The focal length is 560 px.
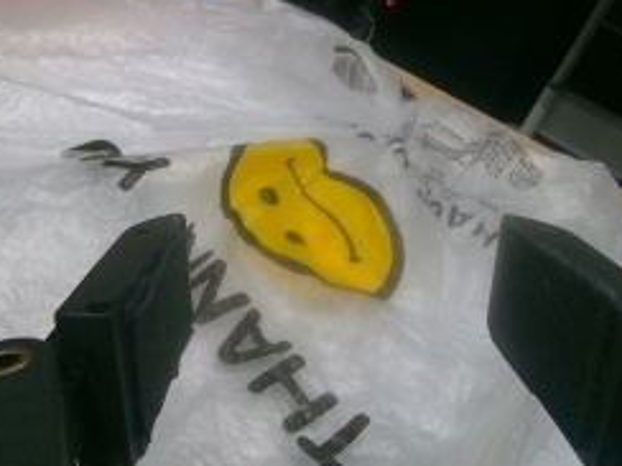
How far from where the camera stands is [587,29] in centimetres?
143.2

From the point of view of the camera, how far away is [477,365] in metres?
0.245

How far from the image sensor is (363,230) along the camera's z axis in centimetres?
27.5

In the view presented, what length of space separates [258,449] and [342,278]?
9.3cm

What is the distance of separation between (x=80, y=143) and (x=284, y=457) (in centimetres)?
19.3

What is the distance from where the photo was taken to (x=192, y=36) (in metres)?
0.426

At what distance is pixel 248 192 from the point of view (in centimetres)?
27.5

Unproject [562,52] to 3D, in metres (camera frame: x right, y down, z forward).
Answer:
(0.676, -0.488, 1.510)

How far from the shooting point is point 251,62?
41.4 cm

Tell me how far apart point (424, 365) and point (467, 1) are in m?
1.782

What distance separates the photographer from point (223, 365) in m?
0.207

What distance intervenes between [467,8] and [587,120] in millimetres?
531

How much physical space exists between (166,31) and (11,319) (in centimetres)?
29.3

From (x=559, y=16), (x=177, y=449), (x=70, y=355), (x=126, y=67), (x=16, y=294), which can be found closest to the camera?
(x=70, y=355)

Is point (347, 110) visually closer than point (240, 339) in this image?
No

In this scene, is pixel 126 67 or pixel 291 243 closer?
pixel 291 243

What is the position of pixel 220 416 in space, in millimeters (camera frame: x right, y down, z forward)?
(-32, 64, 191)

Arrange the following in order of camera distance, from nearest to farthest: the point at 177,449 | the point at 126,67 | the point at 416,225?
the point at 177,449, the point at 416,225, the point at 126,67

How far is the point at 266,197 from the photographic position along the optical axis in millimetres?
274

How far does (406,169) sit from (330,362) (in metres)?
0.148

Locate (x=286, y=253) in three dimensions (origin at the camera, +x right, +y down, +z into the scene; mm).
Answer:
(-11, 10, 257)

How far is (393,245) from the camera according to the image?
0.280 m

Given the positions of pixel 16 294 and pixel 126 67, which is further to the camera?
pixel 126 67
